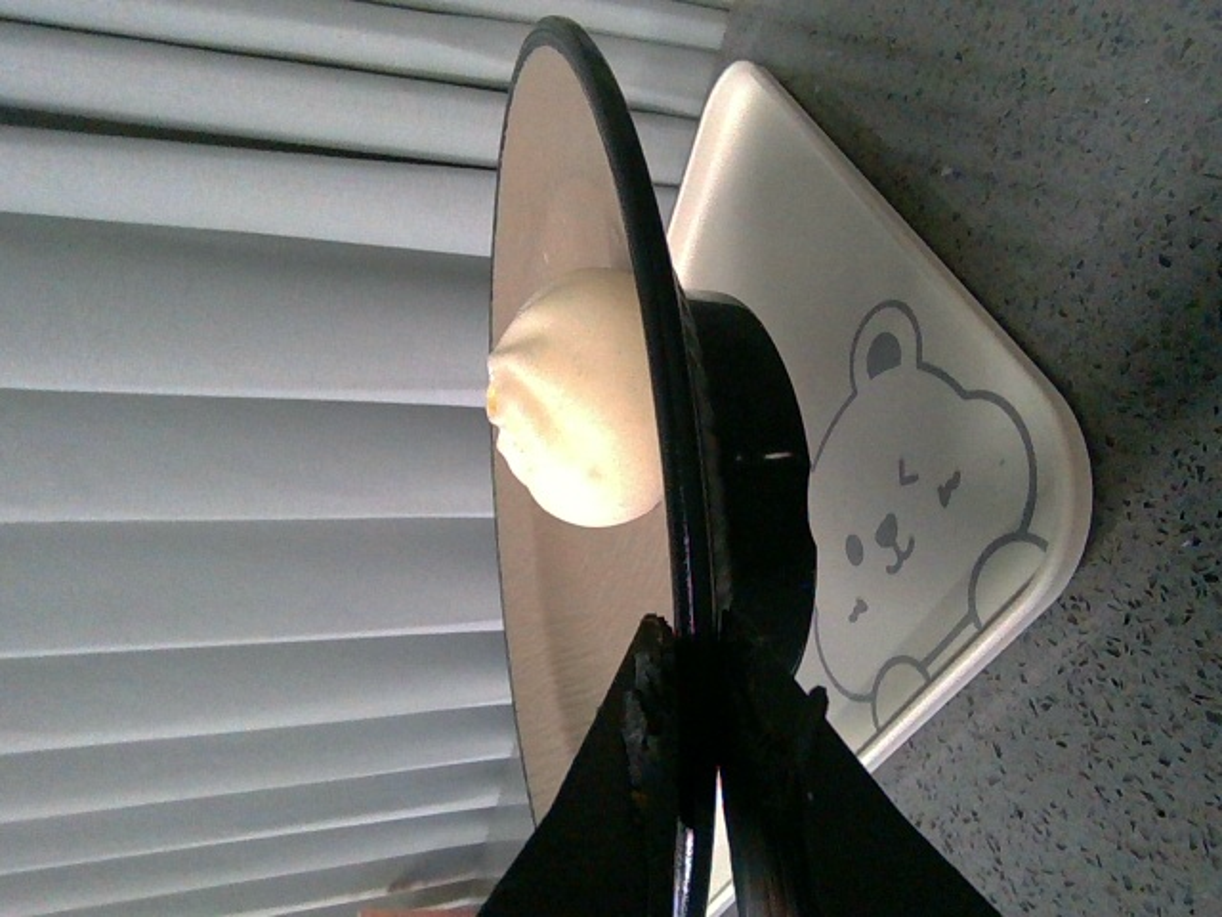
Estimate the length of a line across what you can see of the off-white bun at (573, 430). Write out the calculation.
Actual size ~ 5.2 cm
Edges: (553, 284), (587, 526)
Size in pixels = sqrt((587 - 553)**2 + (526 - 284)**2) = 244 px
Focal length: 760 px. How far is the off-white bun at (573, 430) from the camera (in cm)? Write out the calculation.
Distance from the camera = focal length * actual size / size in pixels = 760 * 5.2 / 244 = 16.2 cm
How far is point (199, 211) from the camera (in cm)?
36.9
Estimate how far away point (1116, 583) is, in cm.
15.3
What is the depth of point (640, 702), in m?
0.08
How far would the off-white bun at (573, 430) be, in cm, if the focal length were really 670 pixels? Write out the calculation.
Distance from the camera = focal length * actual size / size in pixels = 670 * 5.2 / 244 = 14.3 cm
